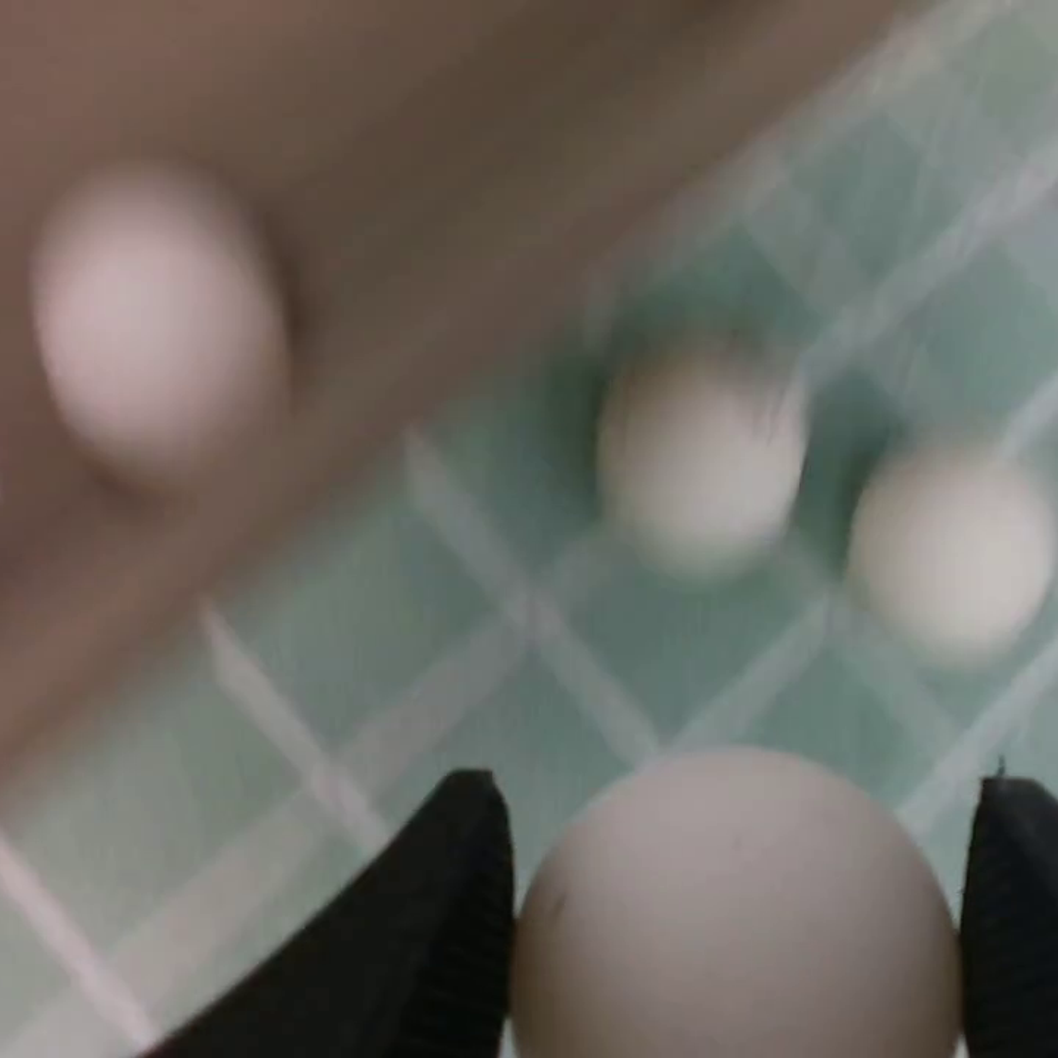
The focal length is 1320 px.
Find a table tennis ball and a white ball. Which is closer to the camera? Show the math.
Table tennis ball: pixel (735, 927), depth ≈ 10.8 cm
White ball: pixel (957, 523), depth ≈ 26.5 cm
Compare the depths: 10.8 < 26.5
Answer: table tennis ball
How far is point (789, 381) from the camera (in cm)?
26.2
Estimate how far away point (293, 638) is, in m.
0.22
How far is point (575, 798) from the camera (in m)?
0.23
